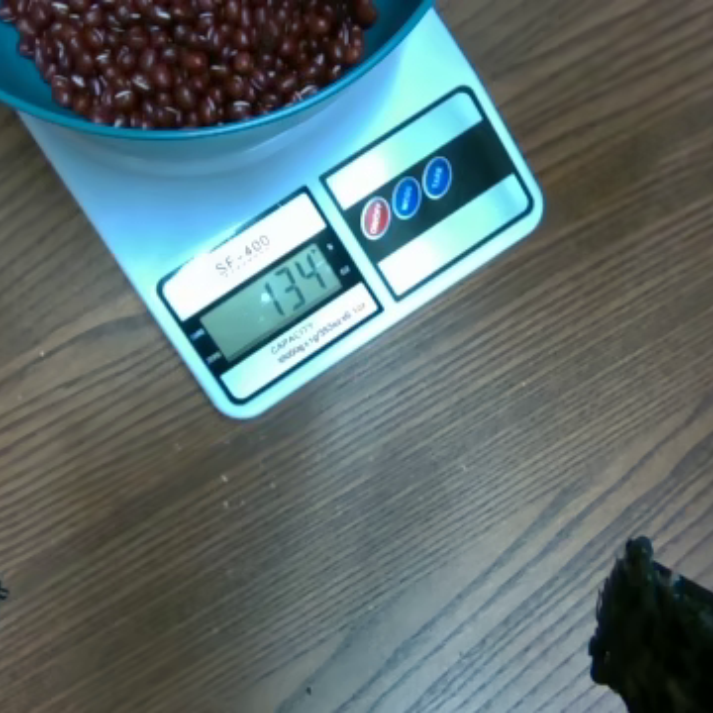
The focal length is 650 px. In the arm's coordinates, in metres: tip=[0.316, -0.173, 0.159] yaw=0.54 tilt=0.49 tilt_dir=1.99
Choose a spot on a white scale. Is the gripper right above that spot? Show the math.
White scale: at (286, 244)
Where the gripper would land: (279, 452)
Error right in the image ≈ 0.002 m
Error up in the image ≈ 0.081 m
Image right, in the arm's axes = (cos(yaw), sin(yaw)) = (cos(0.54), sin(0.54)) = (0.858, 0.514)
Image up, in the arm's axes = (-sin(yaw), cos(yaw)) = (-0.514, 0.858)
Move = error right × image right + error up × image up = 0.002 × (0.858, 0.514) + 0.081 × (-0.514, 0.858) = (-0.040, 0.071) m
Goal = tip + move = (0.316, -0.173) + (-0.040, 0.071) = (0.276, -0.102) m
Distance to move = √((-0.040)² + 0.071²) = 0.081 m
Lined up (within 0.02 m)? 0.081 ≥ 0.02, so no
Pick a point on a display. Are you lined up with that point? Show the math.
Display: at (286, 294)
Where the gripper would land: (279, 452)
Error right in the image ≈ 0.002 m
Error up in the image ≈ 0.063 m
Image right, in the arm's axes = (cos(yaw), sin(yaw)) = (cos(0.54), sin(0.54)) = (0.858, 0.514)
Image up, in the arm's axes = (-sin(yaw), cos(yaw)) = (-0.514, 0.858)
Move = error right × image right + error up × image up = 0.002 × (0.858, 0.514) + 0.063 × (-0.514, 0.858) = (-0.031, 0.055) m
Goal = tip + move = (0.316, -0.173) + (-0.031, 0.055) = (0.285, -0.118) m
Distance to move = √((-0.031)² + 0.055²) = 0.063 m
Lined up (within 0.02 m)? 0.063 ≥ 0.02, so no
